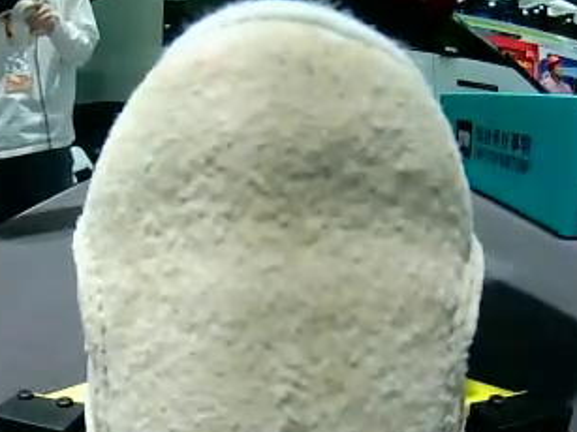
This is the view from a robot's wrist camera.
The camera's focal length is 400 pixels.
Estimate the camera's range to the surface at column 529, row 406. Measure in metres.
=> Maybe 0.069m.
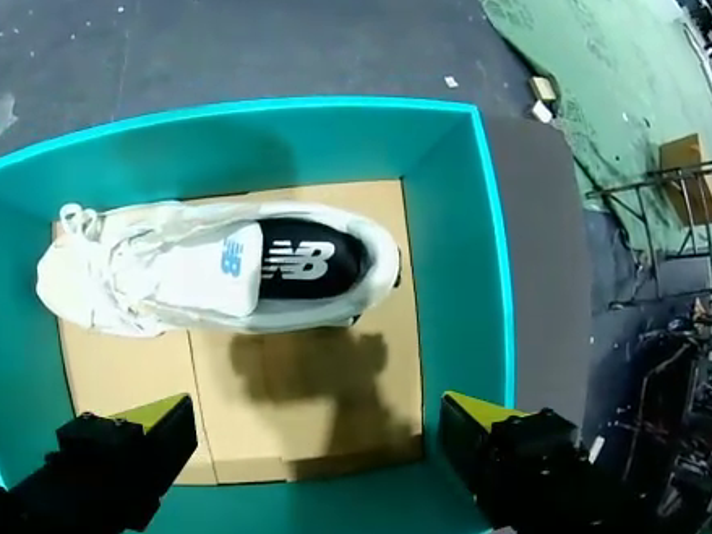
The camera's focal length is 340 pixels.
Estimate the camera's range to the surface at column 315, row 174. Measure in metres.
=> Maybe 0.276m.
